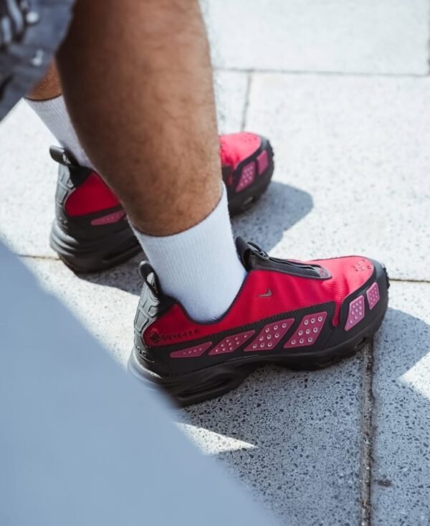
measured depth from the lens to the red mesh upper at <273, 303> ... 3.9 ft
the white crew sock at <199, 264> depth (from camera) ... 3.7 ft
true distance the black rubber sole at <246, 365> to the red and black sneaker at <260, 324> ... 0.2 ft
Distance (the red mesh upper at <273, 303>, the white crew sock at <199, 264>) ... 0.4 ft
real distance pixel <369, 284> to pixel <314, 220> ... 0.8 ft
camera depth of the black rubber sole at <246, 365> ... 4.0 ft
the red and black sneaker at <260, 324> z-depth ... 3.9 ft
